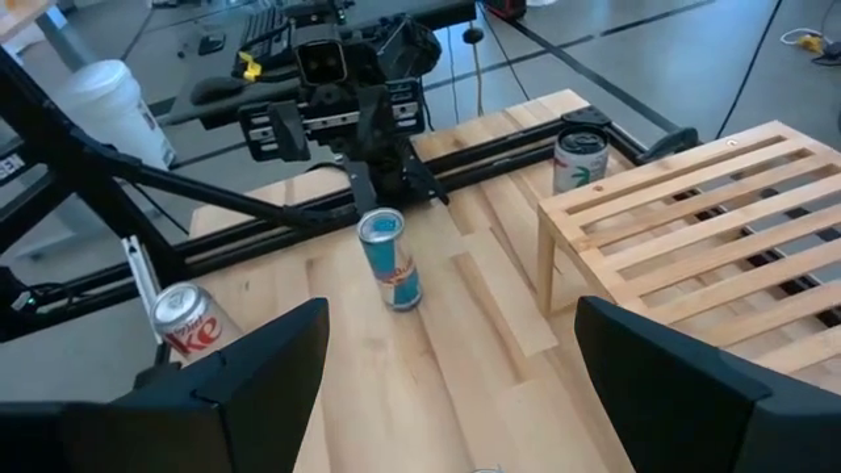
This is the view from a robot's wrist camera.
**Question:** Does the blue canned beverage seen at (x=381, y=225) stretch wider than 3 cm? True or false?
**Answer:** true

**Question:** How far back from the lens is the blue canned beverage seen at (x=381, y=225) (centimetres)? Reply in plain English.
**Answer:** The camera sees the blue canned beverage seen at (x=381, y=225) at a depth of 46.6 cm.

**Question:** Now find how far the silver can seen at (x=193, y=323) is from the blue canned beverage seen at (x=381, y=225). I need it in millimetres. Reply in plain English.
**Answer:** The blue canned beverage seen at (x=381, y=225) and the silver can seen at (x=193, y=323) are 227 mm apart.

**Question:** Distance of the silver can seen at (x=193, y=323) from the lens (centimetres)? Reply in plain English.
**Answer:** The silver can seen at (x=193, y=323) appears at a camera distance of 45.4 cm.

